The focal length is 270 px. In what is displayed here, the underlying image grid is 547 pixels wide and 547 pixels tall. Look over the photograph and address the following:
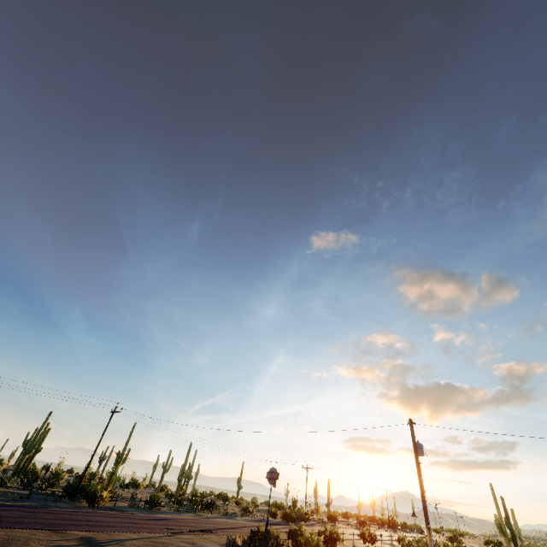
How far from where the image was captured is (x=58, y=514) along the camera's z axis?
18328 millimetres

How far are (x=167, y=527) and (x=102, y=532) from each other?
604 cm

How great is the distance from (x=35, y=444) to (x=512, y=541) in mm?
62507

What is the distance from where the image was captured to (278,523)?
127 ft

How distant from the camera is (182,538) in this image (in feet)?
59.6

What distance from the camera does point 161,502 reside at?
29578 mm

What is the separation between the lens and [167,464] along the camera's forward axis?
54031 mm

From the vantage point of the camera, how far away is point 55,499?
23266 mm

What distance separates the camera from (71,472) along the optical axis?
74.4 m

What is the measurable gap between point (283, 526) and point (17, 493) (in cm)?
2980

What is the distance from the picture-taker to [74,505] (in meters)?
23.6

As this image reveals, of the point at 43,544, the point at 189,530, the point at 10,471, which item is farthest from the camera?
the point at 10,471

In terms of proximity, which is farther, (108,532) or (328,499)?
(328,499)

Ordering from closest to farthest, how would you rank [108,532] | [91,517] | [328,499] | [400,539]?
[108,532] < [91,517] < [400,539] < [328,499]

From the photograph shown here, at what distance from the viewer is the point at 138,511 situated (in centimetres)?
2686

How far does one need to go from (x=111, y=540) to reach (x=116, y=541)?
286 mm

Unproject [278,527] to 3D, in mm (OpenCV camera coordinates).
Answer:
(561, 30360, 32656)

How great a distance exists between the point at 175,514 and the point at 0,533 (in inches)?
879

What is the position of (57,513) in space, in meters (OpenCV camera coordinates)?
(-14.84, 16.49, 18.81)

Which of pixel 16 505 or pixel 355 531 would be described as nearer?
pixel 16 505

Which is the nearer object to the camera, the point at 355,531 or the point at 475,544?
the point at 355,531

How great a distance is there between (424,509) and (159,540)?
15609 mm

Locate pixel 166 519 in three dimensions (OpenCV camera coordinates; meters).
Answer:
(-9.61, 22.01, 24.50)
